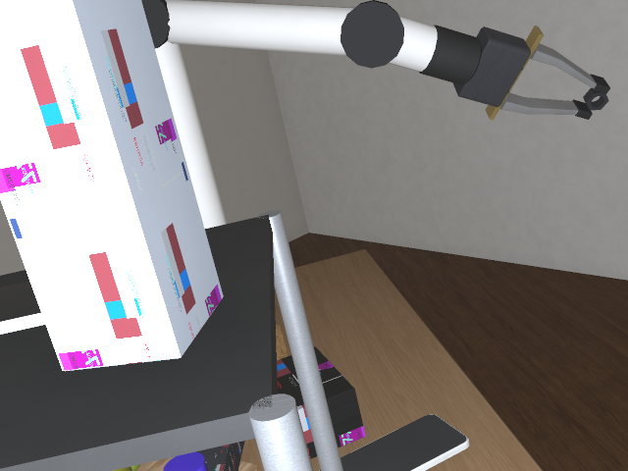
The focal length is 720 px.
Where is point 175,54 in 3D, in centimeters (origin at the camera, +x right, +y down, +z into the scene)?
(-18.3, -23.9, 95.2)

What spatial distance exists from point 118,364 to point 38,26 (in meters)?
0.165

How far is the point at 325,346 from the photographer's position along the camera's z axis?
1025mm

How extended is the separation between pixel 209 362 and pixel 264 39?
24.00 inches

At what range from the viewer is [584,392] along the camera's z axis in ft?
7.604

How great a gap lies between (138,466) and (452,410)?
35.8 cm

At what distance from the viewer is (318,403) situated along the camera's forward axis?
61.7 cm

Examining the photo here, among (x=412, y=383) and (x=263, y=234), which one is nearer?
(x=263, y=234)

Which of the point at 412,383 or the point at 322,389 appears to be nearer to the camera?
the point at 322,389

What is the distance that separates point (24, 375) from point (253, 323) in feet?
0.404

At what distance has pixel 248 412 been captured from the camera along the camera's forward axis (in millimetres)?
293

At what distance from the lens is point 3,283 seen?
553 mm

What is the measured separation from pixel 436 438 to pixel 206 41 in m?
0.551

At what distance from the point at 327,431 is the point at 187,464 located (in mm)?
153

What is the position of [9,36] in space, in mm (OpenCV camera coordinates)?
(-133, -86, 314)

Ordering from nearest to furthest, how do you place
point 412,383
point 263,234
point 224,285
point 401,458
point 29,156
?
point 29,156 → point 224,285 → point 263,234 → point 401,458 → point 412,383

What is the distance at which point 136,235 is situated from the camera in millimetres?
336

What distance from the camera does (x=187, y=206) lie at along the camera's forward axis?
0.390 meters

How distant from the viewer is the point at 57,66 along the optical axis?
315 mm

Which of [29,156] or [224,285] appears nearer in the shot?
[29,156]

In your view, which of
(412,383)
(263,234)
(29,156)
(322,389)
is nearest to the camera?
(29,156)

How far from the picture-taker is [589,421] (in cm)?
217.1

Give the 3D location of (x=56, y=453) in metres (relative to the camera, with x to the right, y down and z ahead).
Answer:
(-0.105, 0.089, 0.295)
